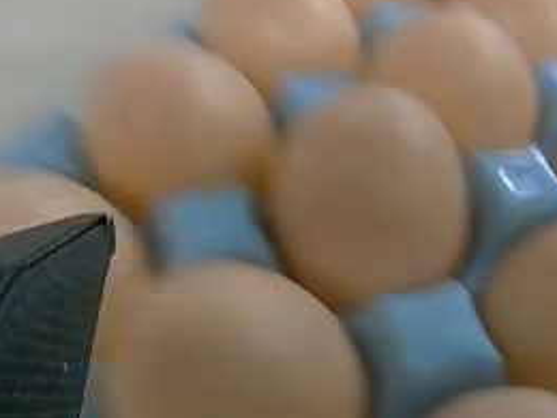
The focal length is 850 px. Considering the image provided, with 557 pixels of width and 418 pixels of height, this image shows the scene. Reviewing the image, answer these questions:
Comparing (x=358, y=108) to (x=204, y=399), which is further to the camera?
(x=358, y=108)

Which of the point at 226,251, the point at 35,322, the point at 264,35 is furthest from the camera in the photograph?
the point at 264,35

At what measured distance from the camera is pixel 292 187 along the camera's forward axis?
170 millimetres

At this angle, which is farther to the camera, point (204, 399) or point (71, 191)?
point (71, 191)

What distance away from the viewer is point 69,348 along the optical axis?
91 mm

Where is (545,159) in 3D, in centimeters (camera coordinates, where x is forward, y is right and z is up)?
(20.1, 6.4, 1.2)

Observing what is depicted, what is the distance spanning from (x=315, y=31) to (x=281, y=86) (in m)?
0.018

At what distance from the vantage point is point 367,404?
141 millimetres

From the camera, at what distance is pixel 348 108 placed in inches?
6.78

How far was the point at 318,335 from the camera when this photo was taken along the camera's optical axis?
0.440 feet

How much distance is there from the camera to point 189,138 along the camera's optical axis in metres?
0.174

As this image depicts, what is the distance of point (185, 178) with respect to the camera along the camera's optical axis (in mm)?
173

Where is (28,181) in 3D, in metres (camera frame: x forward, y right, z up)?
(0.161, -0.046, 0.005)

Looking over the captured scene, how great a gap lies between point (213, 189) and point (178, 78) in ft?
0.083

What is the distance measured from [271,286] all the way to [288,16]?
0.097m

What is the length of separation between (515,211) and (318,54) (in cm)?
6.6

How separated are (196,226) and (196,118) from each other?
0.024 meters

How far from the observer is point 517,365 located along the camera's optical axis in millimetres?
150

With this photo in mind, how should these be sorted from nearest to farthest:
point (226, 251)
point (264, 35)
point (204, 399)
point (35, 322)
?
point (35, 322) → point (204, 399) → point (226, 251) → point (264, 35)

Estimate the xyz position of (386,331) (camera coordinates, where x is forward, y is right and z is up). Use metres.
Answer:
(0.151, 0.019, -0.022)

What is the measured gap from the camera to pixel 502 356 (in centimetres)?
15.2

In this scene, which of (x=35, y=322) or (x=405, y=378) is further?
(x=405, y=378)
